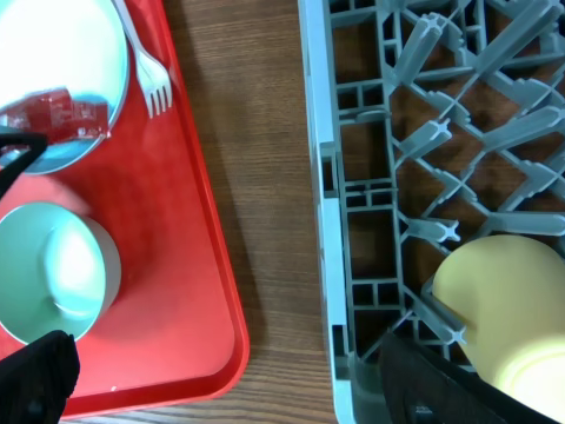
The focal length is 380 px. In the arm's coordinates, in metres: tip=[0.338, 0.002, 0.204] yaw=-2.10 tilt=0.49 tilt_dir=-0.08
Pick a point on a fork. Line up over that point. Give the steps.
Fork: at (154, 81)
Spot straight below the gripper: (289, 257)
Gap right in the image ≈ -0.112 m
Gap up in the image ≈ 0.144 m
Image right, in the arm's axes = (cos(yaw), sin(yaw)) = (cos(-2.10), sin(-2.10)) = (-0.505, -0.863)
Image up, in the arm's axes = (-sin(yaw), cos(yaw)) = (0.863, -0.505)
Move = gap right × image right + gap up × image up = -0.112 × (-0.505, -0.863) + 0.144 × (0.863, -0.505) = (0.181, 0.024) m
New position = tip + move = (0.338, 0.002) + (0.181, 0.024) = (0.519, 0.026) m
Distance to move = √(0.181² + 0.024²) = 0.183 m
Lined up before the move (within 0.02 m)? 0.183 ≥ 0.02, so no
